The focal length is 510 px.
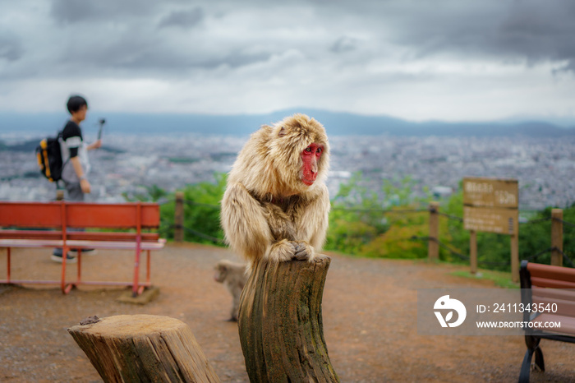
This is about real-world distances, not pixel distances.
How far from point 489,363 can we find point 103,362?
3546 millimetres

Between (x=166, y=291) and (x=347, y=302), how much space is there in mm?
2446

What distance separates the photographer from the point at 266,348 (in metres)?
3.16

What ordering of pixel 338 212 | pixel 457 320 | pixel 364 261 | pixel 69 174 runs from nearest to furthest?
1. pixel 457 320
2. pixel 69 174
3. pixel 364 261
4. pixel 338 212

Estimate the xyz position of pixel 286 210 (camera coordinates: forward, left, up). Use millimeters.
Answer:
(3500, 9, -133)

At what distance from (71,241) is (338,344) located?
3468 mm

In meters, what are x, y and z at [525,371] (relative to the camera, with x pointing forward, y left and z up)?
(3.98, -1.87, -1.42)

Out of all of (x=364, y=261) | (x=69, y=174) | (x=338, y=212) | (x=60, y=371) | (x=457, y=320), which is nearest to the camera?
(x=60, y=371)

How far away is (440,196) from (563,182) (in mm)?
2631

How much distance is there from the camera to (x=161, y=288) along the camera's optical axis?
696 centimetres

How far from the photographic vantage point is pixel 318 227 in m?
3.52

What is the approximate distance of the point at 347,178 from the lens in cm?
1270

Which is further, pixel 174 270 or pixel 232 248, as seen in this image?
pixel 174 270

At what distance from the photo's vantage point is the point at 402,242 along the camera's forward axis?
10414 millimetres

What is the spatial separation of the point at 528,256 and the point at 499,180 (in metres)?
2.24

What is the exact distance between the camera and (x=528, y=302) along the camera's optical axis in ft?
13.3

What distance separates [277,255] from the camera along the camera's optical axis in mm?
3131

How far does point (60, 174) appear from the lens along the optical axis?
23.1 ft

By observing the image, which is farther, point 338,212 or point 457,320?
point 338,212

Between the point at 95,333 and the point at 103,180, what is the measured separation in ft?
34.9

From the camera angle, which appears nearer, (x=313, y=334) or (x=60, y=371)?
(x=313, y=334)

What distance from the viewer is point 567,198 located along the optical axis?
1037cm

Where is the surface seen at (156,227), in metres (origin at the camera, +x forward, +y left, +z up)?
(6.11, 1.58, -0.43)
